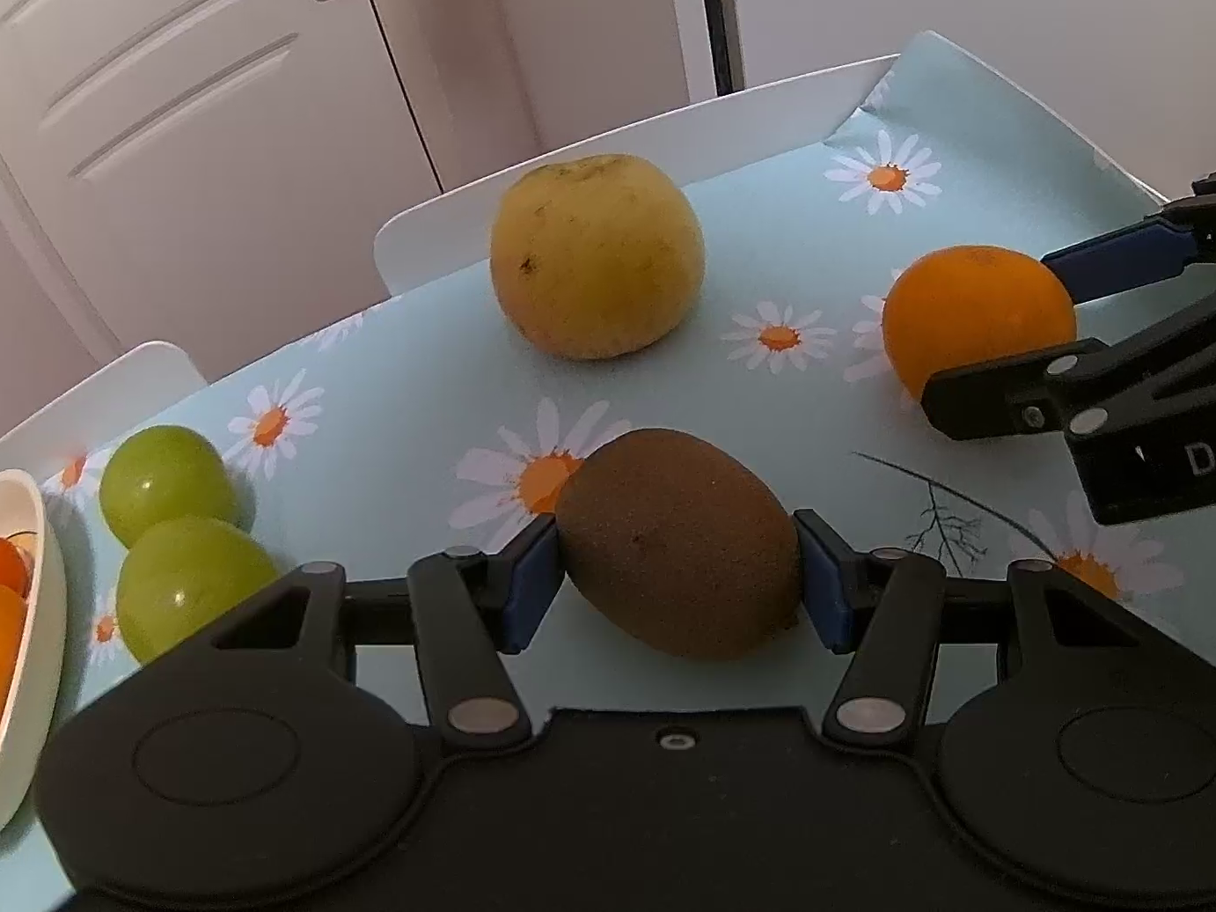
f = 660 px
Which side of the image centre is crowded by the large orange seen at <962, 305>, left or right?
Right.
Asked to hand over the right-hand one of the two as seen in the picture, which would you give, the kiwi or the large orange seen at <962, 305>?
The large orange.
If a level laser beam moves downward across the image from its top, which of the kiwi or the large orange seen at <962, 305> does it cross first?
The large orange.
